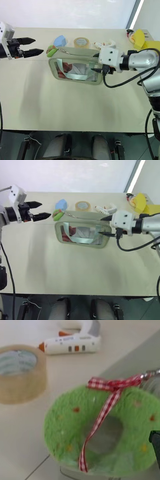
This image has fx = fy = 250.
### Which of the point at 104,327 or the white glue gun located at 74,336 is the shorter distance from the camera?
The white glue gun located at 74,336 is nearer the lens.

### Between the point at 8,404 and the point at 25,465, which is further from where the shot was taken?
It would be the point at 8,404.

### What's farther from the viewpoint: the point at 47,374 or the point at 108,331?
The point at 108,331 sits farther back.

### What's the range from the camera to the point at 49,344?
46.9 cm or so.

### So how far away from us is the point at 39,392 in this picture?
About 39.4 cm.

